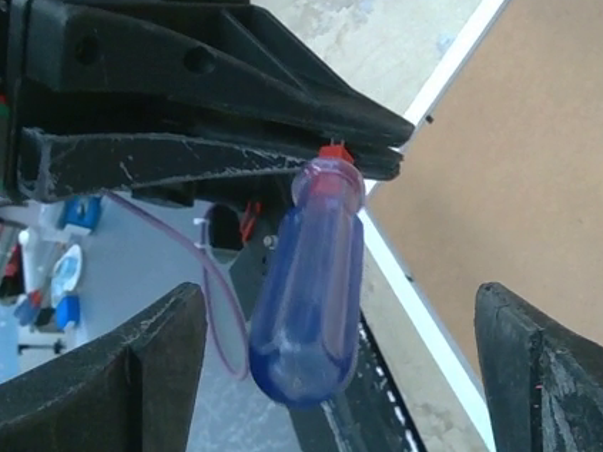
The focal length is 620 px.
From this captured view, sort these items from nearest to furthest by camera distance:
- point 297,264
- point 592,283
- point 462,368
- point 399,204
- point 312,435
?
point 297,264 → point 592,283 → point 462,368 → point 399,204 → point 312,435

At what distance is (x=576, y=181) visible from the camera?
0.334 meters

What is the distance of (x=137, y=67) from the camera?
6.95 inches

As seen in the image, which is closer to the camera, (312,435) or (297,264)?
(297,264)

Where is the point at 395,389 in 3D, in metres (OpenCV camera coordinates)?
(0.067, 0.117, 0.437)

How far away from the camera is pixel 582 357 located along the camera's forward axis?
0.092 m

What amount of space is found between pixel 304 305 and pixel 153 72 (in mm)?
99

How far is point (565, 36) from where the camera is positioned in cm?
35.2

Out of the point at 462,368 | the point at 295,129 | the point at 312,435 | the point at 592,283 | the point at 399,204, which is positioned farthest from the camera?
the point at 312,435

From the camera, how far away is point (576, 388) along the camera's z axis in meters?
0.081

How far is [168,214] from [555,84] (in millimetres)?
520

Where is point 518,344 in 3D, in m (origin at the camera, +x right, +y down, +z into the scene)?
(0.039, 0.021, 0.109)

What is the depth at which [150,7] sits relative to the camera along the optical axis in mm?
189

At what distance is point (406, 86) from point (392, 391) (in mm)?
227

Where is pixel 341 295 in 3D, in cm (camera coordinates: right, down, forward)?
(0.8, 1.3, 11.8)

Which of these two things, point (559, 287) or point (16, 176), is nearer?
point (16, 176)

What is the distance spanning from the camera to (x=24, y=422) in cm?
7.0

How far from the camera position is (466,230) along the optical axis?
393 millimetres

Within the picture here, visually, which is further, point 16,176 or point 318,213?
point 16,176

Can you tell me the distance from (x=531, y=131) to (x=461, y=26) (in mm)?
112

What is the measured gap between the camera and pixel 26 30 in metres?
0.165

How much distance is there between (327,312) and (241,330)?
1.625ft

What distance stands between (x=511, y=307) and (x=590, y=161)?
0.246 metres
